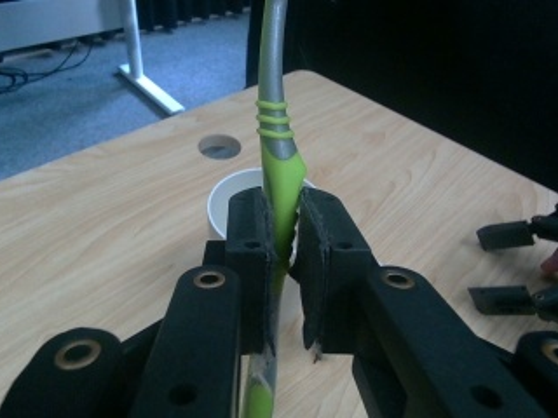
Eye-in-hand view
Prompt: Which one is closer up, the spot at pixel (281,225) or the spot at pixel (344,155)?
Response: The spot at pixel (281,225)

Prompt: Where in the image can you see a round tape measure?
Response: Not in the image

Prompt: Would the spot at pixel (70,161) be more than 20 centimetres from the camera in this shot?
Response: Yes

